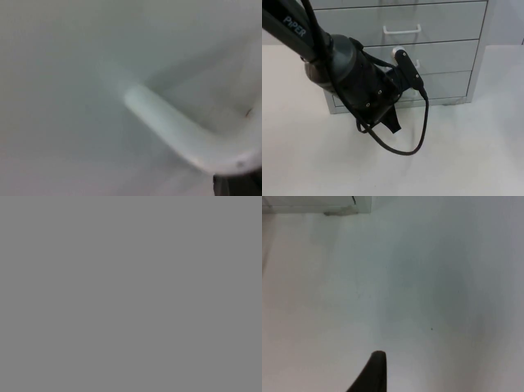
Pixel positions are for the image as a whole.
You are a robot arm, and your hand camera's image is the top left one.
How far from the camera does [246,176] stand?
9.3 centimetres

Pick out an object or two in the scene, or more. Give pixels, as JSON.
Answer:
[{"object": "white drawer handle", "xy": [172, 128]}]
